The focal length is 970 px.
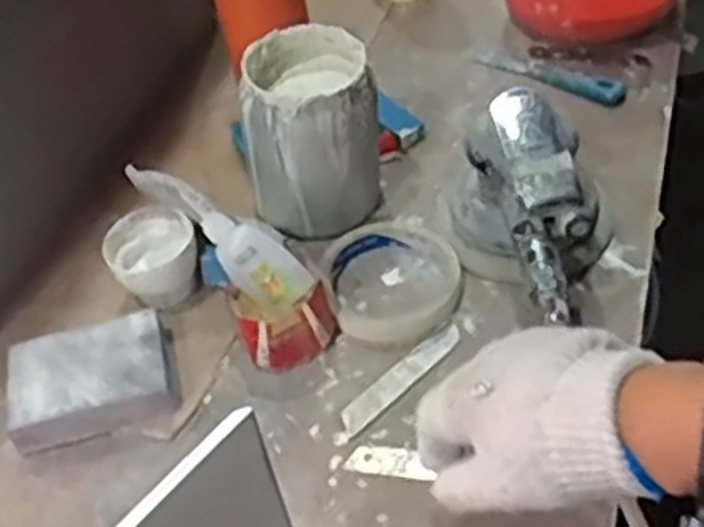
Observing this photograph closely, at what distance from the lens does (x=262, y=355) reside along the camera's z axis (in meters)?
0.60

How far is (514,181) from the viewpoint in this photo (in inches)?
23.19

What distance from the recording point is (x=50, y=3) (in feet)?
2.68

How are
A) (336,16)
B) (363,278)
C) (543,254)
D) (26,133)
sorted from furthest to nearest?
(336,16) > (26,133) > (363,278) > (543,254)

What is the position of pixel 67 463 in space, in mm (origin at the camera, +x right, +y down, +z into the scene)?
(-173, 122, 588)

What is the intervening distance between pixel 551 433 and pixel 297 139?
11.15 inches

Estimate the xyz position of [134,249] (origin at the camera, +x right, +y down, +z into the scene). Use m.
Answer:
(-0.151, -0.010, 0.669)

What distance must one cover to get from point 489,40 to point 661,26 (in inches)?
5.55

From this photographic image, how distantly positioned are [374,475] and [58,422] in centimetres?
18.9

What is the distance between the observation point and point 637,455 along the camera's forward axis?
40.3 cm

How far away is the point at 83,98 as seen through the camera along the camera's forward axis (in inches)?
33.26

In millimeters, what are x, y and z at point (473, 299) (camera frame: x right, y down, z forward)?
(78, 23, 637)

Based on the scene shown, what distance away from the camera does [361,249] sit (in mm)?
671

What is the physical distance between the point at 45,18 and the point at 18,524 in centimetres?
45.4

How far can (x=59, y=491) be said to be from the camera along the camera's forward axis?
57.5cm

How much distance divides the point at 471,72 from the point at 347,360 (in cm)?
30.9

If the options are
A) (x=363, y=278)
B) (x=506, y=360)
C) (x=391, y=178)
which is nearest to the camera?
(x=506, y=360)

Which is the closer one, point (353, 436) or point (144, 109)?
point (353, 436)

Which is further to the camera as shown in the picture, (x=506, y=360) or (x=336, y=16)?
(x=336, y=16)

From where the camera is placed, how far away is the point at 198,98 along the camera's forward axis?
849mm

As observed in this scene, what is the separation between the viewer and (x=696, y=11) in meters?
1.08

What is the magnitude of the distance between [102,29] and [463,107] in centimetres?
32.2
